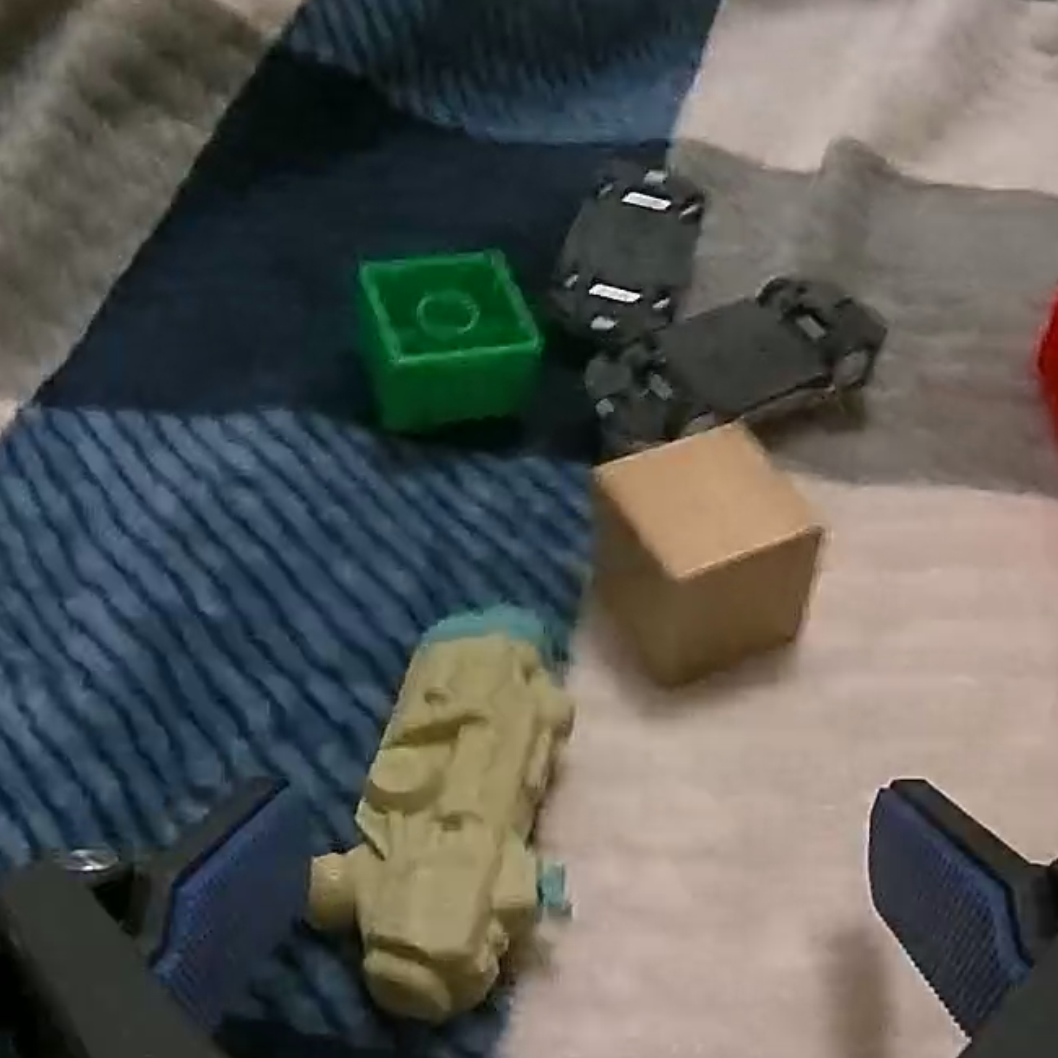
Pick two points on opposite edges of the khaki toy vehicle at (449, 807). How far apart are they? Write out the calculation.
Real span ≈ 2.6 cm
Edges: (369, 769), (538, 850)
Span in pixels = √((538 − 369)² + (850 − 769)²) = 187 px
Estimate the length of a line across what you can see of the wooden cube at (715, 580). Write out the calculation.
Real span ≈ 4.0 cm
Edges: (670, 443), (744, 664)
Span in pixels = √((744 − 670)² + (664 − 443)²) = 233 px
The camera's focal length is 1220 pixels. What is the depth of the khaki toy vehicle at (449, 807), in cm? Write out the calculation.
Distance = focal length × real span / span in pixels = 1220 × 2.6 / 187 = 17.0 cm
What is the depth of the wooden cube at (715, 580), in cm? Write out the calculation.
Distance = focal length × real span / span in pixels = 1220 × 4.0 / 233 = 20.9 cm
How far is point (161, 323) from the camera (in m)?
0.28
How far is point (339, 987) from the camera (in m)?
0.15
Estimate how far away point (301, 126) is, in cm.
34.3
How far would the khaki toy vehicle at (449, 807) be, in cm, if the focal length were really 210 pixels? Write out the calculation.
Distance = focal length × real span / span in pixels = 210 × 2.6 / 187 = 2.9 cm
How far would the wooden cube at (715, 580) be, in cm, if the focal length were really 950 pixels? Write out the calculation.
Distance = focal length × real span / span in pixels = 950 × 4.0 / 233 = 16.3 cm
